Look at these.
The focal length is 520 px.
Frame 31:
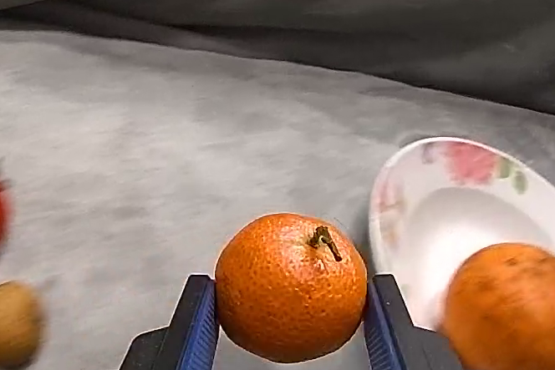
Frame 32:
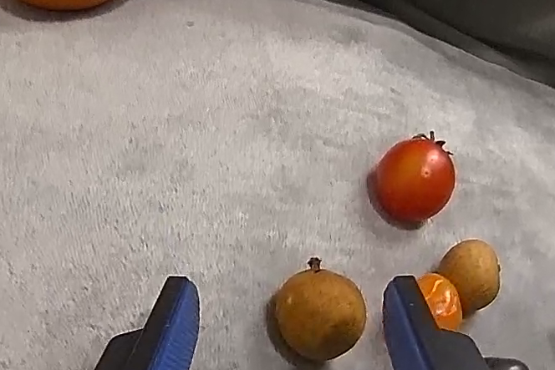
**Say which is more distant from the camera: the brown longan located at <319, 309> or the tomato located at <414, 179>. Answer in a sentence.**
Between the brown longan located at <319, 309> and the tomato located at <414, 179>, the object deeper in the scene is the tomato.

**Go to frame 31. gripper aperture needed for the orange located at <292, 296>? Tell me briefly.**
The breadth of the orange located at <292, 296> is about 3.5cm.

